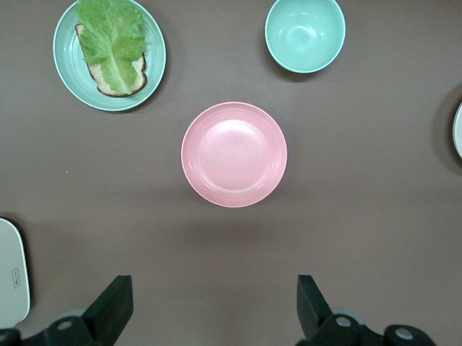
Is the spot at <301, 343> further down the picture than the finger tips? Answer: yes
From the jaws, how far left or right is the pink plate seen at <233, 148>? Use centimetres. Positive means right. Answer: 1.0
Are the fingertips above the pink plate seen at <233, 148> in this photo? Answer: no
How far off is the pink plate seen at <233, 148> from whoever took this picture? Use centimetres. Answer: 53.4
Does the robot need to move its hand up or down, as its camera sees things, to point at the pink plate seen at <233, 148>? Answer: up
